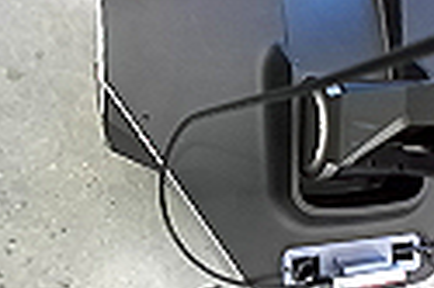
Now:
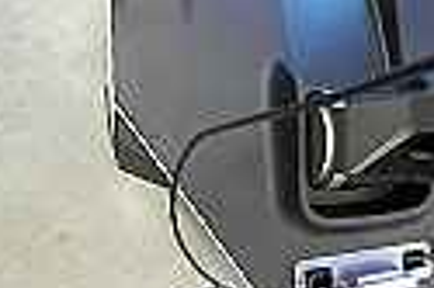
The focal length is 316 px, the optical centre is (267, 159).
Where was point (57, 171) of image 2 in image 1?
[39, 21]
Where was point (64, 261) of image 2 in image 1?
[35, 116]
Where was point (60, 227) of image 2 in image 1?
[36, 79]
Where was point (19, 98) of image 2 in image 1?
out of view
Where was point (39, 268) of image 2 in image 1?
[9, 118]
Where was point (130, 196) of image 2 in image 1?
hidden
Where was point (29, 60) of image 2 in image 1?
out of view
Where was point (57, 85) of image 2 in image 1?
out of view
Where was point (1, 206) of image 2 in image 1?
out of view
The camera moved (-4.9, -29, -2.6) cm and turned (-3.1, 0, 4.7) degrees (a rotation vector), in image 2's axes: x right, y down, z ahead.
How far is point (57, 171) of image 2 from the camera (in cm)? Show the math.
Same point in image 1: (39, 21)
Lens distortion: small
Corrected for the turn = (39, 21) rotated by (3.1, 0, -4.7) degrees = (22, 20)
Shift in y = 20 - 171 = -151 px
Pixels from centre = 20 - 159 = -139 px
Depth = (focal length * move down - pixels from centre * move ahead) / shift = (316 * (-29) - (-139) * (-2.6)) / (-151) = (-9164 - 361.4) / (-151) = -9525.4 / (-151) = 63.1 cm
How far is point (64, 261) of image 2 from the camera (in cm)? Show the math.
Same point in image 1: (35, 116)
Lens distortion: small
Corrected for the turn = (35, 116) rotated by (3.1, 0, -4.7) degrees = (30, 118)
Shift in y = 118 - 261 = -143 px
Pixels from centre = 118 - 159 = -41 px
Depth = (focal length * move down - pixels from centre * move ahead) / shift = (316 * (-29) - (-41) * (-2.6)) / (-143) = (-9164 - 106.6) / (-143) = -9270.6 / (-143) = 64.8 cm
